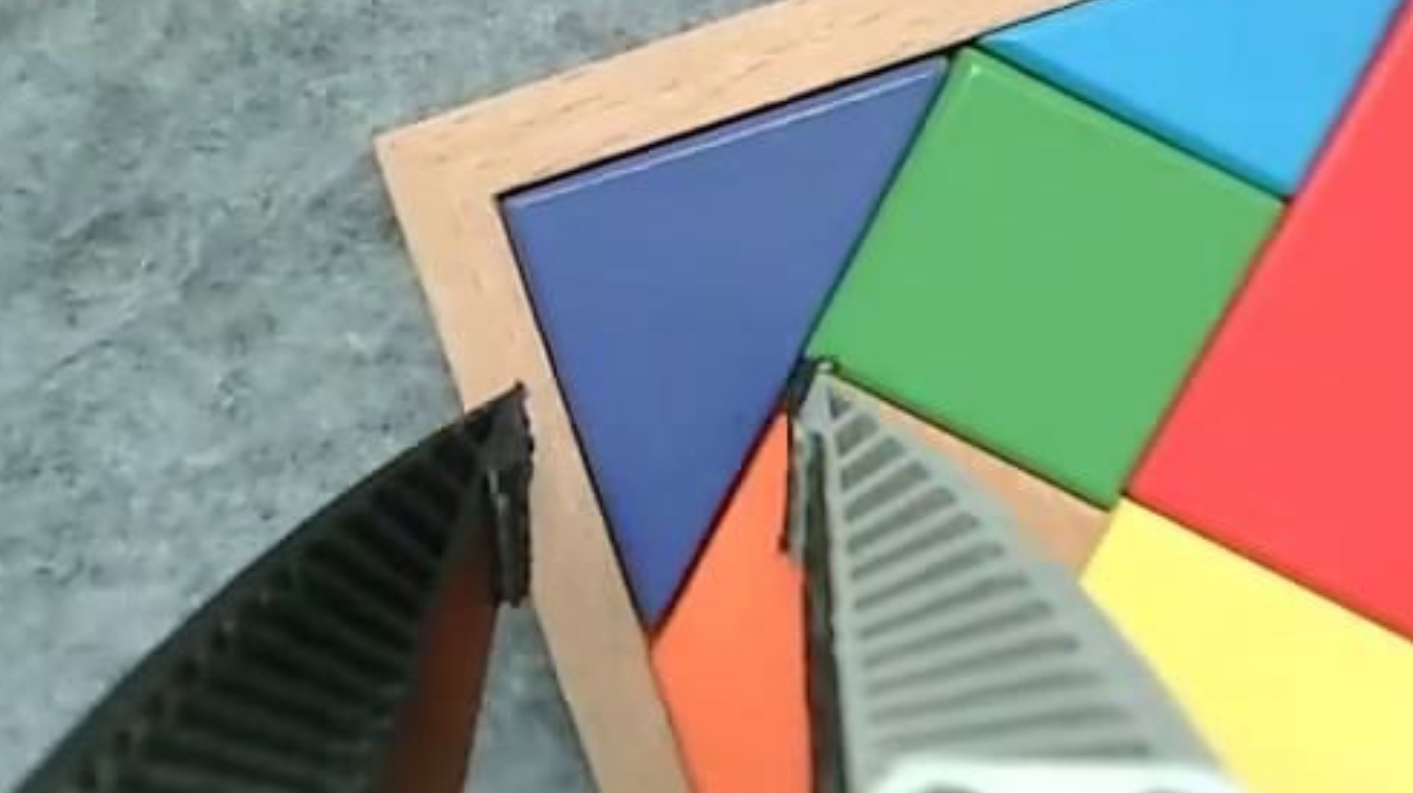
Would the green square make it through a 8 centimeters-wide passage?
A. Yes
B. No
Answer: A
distance from camera to the green square?
A. 13.0 centimeters
B. 1.5 centimeters
C. 3.0 centimeters
D. 6.3 centimeters
Answer: A
distance camera the dark blue triangle
A. 41.0 centimeters
B. 23.3 centimeters
C. 13.2 centimeters
D. 7.5 centimeters
Answer: C
